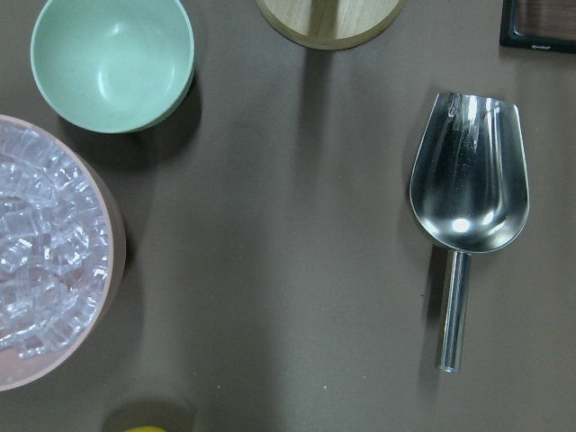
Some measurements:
the surface at <50, 19> camera depth (inches): 13.6
camera-to-surface at <57, 285> distance (inches): 13.3
range the surface at <238, 313> to the surface at <57, 285> (inches): 6.0
the surface at <522, 313> camera depth (inches): 14.9
straight-line distance the surface at <522, 313> to the surface at <50, 19> (inches): 19.1
